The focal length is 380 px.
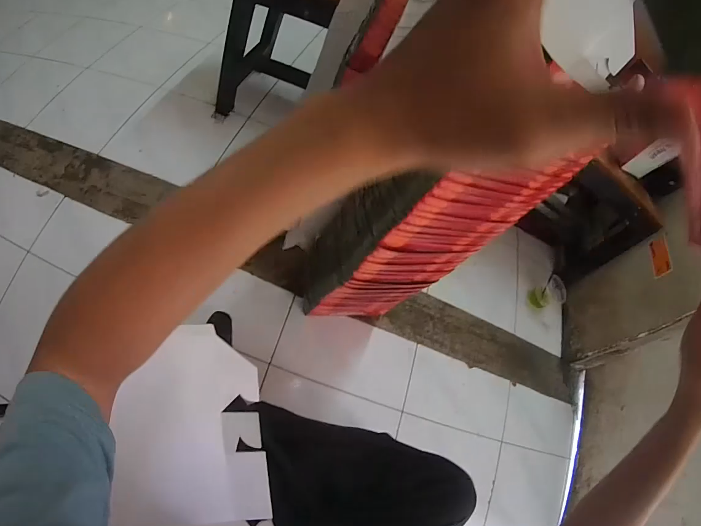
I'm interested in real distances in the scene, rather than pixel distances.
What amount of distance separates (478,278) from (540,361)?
12.17 inches

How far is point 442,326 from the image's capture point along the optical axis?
0.877 metres

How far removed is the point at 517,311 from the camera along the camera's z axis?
3.258 feet

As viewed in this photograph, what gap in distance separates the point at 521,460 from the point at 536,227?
2.413ft

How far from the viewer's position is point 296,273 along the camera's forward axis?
0.770 m

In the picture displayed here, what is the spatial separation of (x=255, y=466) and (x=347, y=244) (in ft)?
1.129

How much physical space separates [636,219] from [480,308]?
509 mm

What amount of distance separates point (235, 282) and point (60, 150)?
592 mm

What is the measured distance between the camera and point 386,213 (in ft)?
1.464

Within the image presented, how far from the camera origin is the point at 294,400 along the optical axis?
0.663 meters

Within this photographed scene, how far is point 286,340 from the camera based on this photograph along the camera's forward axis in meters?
0.720

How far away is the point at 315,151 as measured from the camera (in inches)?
5.45

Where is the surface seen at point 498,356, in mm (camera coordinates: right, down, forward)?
(387, 235, 908)

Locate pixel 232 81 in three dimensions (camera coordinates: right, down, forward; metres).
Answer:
(-0.290, -0.467, 0.844)

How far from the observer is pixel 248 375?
48.1 cm

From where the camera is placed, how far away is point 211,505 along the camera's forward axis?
1.378 ft

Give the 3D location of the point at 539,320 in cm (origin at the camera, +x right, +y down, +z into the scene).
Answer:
(56.6, 16.2, 102.0)

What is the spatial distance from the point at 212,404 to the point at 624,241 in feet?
3.613
